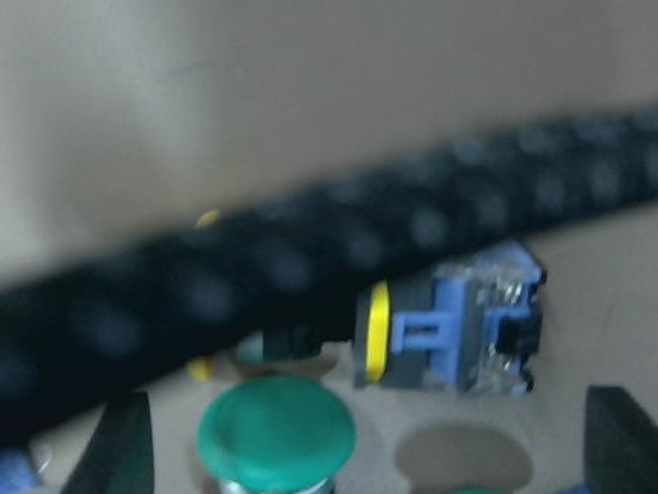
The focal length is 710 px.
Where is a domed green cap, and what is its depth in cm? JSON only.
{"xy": [277, 433], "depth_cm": 18.4}
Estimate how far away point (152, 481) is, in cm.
14.8
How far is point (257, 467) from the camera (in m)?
0.181
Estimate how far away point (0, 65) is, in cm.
17.5
